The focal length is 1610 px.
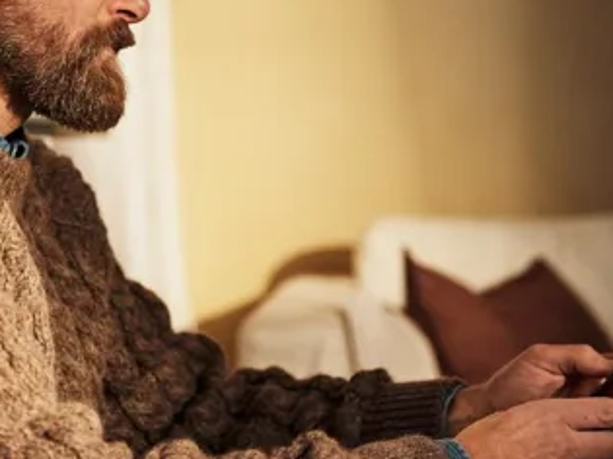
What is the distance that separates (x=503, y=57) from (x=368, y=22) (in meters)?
0.29

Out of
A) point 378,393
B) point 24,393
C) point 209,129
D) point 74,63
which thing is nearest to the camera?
point 24,393

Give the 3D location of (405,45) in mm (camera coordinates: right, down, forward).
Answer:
(205, -380, 3324)

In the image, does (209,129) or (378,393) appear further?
(209,129)

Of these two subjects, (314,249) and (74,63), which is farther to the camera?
(314,249)

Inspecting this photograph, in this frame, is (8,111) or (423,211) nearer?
(8,111)

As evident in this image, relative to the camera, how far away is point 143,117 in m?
2.89

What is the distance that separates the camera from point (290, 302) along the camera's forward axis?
2.87m

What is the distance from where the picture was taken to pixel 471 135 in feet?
11.0

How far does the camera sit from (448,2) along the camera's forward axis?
3.33 m

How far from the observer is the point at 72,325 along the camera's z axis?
1558 mm

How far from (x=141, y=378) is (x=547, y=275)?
1.48 meters

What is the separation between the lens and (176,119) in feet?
10.7

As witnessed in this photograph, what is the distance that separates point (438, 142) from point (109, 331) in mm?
1829

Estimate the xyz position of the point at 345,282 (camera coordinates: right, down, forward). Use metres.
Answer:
(0.07, 0.10, 3.01)

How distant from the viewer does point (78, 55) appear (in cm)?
136

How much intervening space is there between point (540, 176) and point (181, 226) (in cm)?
76

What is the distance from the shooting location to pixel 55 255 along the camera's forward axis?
1.57 meters

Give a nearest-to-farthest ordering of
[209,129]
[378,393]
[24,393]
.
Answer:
[24,393]
[378,393]
[209,129]

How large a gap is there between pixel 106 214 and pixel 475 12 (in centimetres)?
99

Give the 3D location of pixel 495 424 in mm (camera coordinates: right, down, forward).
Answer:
(148, 153, 1276)

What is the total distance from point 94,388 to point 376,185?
1828mm

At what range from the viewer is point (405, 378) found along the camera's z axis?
106 inches
